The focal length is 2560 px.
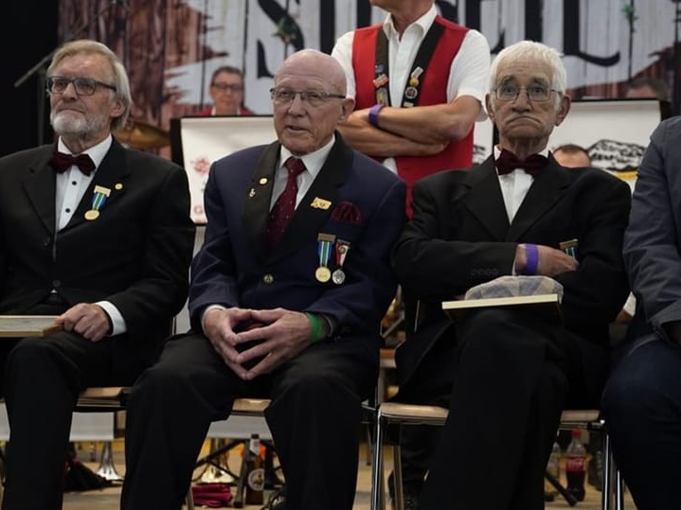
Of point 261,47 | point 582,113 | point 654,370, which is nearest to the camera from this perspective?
point 654,370

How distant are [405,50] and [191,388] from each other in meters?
2.71

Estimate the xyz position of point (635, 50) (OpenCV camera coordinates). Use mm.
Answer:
(1799, -1250, 15646)

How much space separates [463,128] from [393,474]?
193 centimetres

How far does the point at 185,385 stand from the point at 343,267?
914 mm

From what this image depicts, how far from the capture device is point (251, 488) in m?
10.3

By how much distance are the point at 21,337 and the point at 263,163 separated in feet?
3.50

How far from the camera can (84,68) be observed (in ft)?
27.9

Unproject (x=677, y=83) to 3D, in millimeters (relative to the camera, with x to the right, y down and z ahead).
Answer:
(2033, -1034, 15450)

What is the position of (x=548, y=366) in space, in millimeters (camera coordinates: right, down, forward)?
(535, 287, 6577)

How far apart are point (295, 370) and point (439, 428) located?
4.10 ft

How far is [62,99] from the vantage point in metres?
8.42

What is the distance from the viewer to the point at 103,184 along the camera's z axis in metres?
8.25

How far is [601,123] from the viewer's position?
36.1 ft

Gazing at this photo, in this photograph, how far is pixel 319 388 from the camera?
667 cm

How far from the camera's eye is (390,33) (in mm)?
9335

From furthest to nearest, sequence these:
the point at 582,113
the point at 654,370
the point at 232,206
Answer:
the point at 582,113
the point at 232,206
the point at 654,370

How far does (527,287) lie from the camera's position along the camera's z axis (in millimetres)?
6734

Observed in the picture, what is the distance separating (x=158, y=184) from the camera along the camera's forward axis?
27.0 ft

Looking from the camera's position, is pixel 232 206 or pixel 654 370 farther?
pixel 232 206

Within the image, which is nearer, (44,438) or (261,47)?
(44,438)

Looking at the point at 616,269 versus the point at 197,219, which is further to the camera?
the point at 197,219

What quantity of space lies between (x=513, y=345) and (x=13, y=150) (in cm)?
1037
